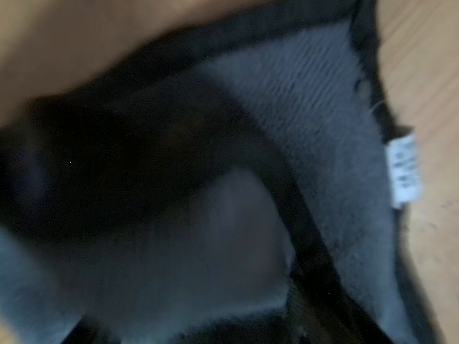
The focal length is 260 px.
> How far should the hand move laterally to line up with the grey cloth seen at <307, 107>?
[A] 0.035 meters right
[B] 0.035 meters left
A
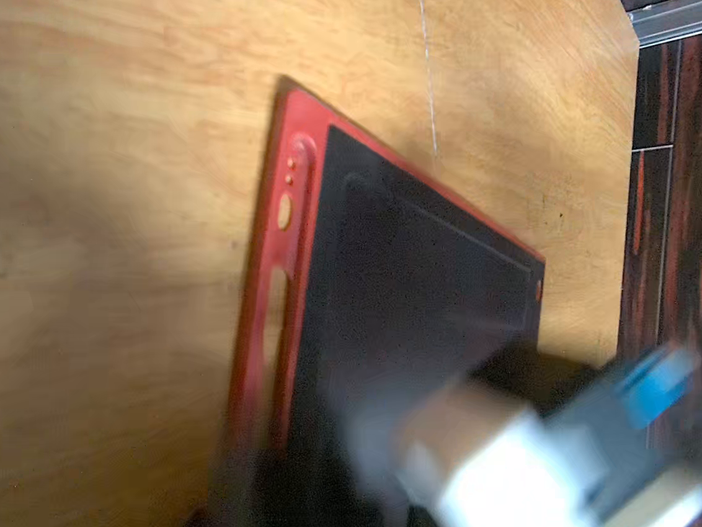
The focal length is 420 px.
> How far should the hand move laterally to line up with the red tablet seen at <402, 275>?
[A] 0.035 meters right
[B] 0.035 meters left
A
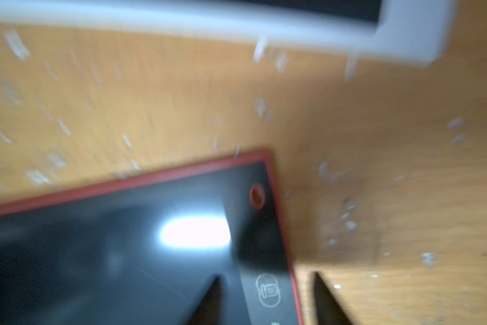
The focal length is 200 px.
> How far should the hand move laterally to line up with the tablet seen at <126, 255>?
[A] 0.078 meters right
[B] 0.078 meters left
B
